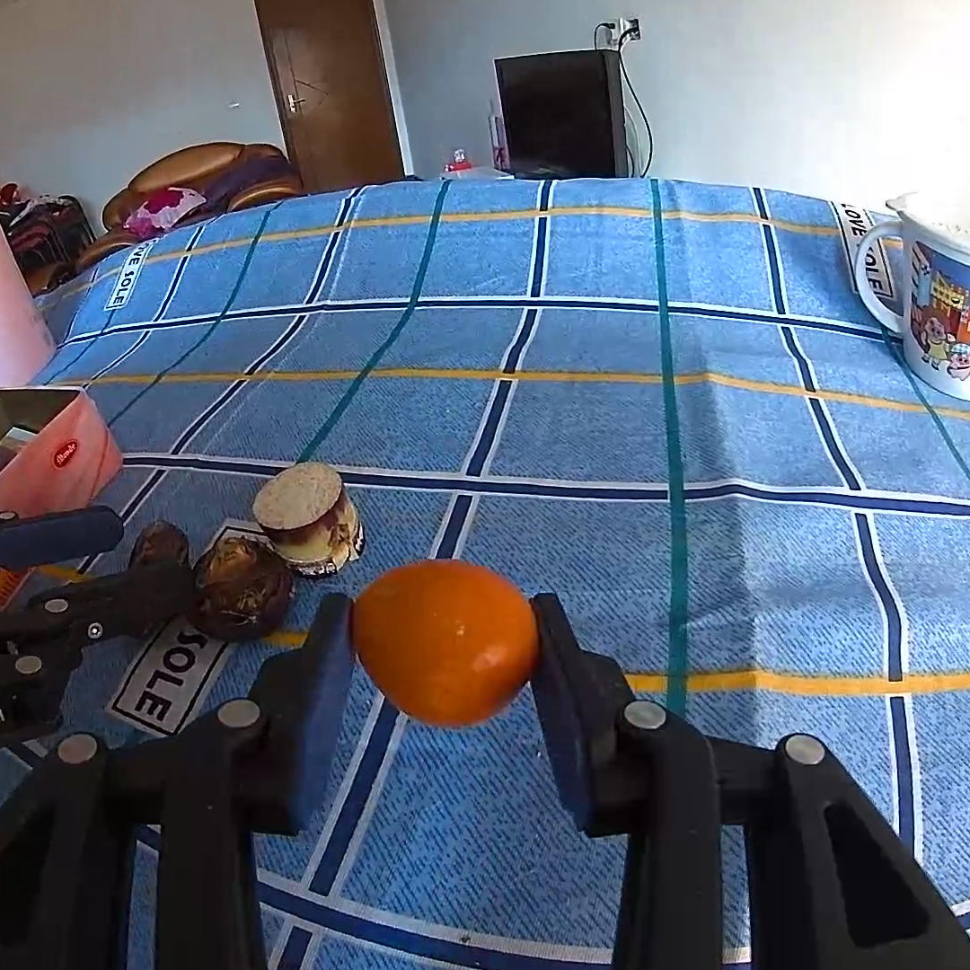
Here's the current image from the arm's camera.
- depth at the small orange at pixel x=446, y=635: 9.8 cm
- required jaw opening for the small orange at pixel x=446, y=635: 3.7 cm
